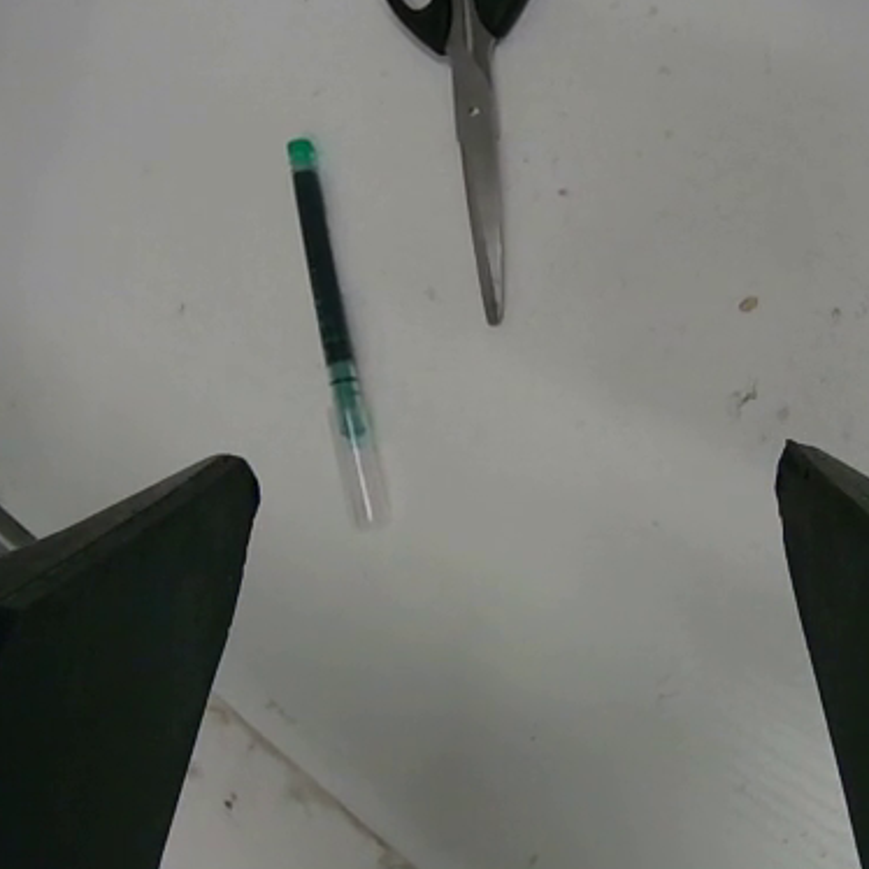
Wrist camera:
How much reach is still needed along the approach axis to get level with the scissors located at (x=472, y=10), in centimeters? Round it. 21 cm
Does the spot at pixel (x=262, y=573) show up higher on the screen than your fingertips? no
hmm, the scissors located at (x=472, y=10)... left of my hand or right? left
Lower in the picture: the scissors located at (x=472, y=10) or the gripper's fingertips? the gripper's fingertips
